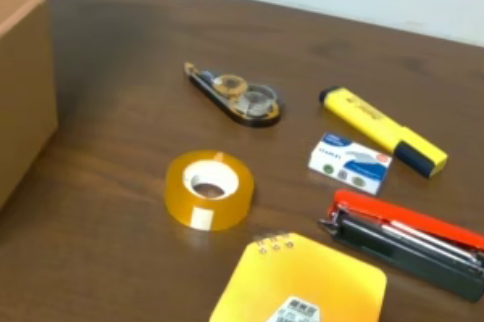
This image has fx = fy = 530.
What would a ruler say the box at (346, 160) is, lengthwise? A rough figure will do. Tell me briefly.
around 5 centimetres
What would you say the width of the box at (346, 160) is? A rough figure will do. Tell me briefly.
Somewhere near 3 centimetres.
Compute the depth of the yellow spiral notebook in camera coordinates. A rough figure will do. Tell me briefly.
The camera is 27 centimetres from the yellow spiral notebook.
